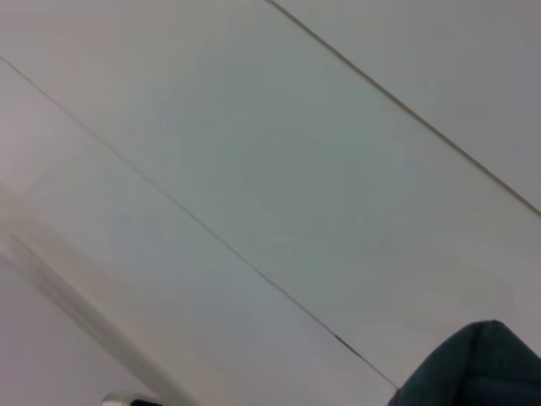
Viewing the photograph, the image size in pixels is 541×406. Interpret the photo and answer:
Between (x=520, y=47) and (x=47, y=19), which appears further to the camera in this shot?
(x=47, y=19)

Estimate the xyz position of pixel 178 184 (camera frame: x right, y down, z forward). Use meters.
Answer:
(-0.140, -0.028, 0.731)

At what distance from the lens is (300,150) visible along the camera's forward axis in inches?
22.42

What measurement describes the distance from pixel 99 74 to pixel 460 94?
1.532ft

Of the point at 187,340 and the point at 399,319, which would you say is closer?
the point at 399,319

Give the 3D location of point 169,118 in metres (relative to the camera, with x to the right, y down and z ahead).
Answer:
(-0.137, -0.110, 0.657)

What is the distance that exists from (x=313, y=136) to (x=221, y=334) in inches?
19.94

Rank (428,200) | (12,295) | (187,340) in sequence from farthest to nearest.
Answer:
1. (12,295)
2. (187,340)
3. (428,200)

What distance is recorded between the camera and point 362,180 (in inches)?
21.61

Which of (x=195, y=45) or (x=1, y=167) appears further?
(x=1, y=167)

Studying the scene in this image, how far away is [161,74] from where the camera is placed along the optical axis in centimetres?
61.6

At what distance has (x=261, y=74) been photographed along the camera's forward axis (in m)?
0.537

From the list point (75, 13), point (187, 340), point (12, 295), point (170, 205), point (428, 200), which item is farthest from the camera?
point (12, 295)

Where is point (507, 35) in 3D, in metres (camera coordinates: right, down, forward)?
(0.175, -0.129, 0.392)

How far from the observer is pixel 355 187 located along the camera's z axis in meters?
0.559

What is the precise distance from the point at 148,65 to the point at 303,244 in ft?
0.957

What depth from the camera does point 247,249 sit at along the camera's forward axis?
0.734 m

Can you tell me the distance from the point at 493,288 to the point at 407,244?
0.096 m

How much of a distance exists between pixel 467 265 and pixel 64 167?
67.5cm

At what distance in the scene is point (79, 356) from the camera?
4.428 feet

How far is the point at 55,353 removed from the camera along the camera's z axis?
133.8cm

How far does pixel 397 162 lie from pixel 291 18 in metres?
0.174

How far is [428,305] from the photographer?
0.605 m
